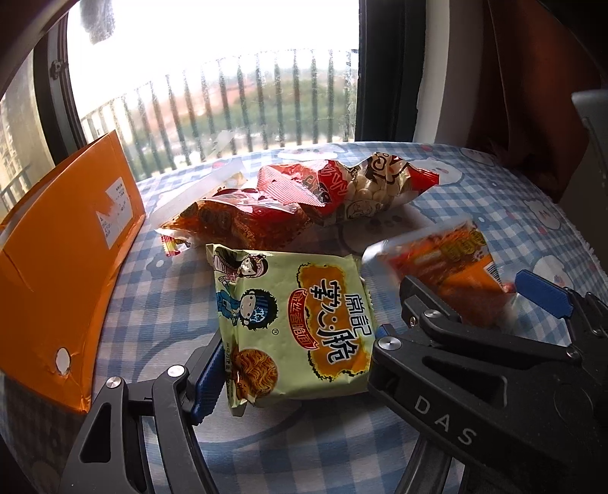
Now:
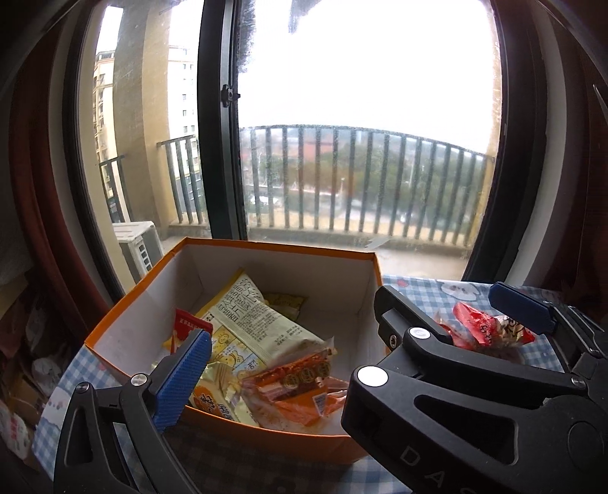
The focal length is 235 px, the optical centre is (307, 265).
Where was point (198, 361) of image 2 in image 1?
on the gripper
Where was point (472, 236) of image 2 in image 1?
[350, 106]
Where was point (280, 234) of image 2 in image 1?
hidden
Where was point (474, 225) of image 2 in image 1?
[348, 93]
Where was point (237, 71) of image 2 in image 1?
out of view
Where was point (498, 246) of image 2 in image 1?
[387, 109]
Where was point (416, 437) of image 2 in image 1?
on the gripper
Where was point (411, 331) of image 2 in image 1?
on the gripper
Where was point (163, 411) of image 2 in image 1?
on the gripper
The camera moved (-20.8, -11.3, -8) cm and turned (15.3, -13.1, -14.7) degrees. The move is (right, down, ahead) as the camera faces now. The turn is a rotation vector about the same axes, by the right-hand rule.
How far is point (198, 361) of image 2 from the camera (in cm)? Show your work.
Match in image 1: it moves with the camera, so can't triangulate
Depth by eye ≈ 9.0 cm
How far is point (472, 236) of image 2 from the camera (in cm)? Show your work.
Match in image 1: (350, 106)
Lens distortion: too large to triangulate
Depth by eye ≈ 57.5 cm
